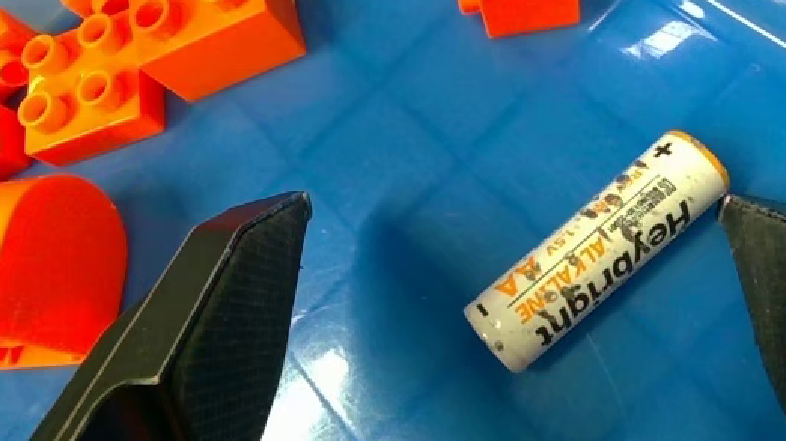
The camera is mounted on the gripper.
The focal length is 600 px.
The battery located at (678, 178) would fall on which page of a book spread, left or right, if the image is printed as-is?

Right

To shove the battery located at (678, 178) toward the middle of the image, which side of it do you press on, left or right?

Right

